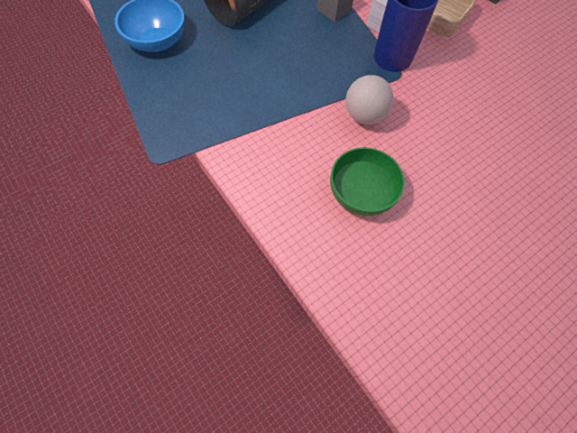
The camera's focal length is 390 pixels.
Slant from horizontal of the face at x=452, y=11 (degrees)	0°
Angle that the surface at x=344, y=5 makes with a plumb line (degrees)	0°
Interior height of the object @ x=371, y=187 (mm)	20 mm
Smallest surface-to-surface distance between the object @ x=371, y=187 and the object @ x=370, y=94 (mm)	36 mm
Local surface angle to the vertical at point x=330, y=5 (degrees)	0°
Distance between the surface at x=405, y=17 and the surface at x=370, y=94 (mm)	101 mm
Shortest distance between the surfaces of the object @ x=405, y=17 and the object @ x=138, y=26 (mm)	253 mm
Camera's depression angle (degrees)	65°
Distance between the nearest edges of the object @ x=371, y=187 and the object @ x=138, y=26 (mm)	266 mm
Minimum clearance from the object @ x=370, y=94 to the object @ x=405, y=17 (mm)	54 mm
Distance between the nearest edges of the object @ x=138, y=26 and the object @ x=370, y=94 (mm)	231 mm
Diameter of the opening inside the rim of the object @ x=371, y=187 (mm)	78 mm
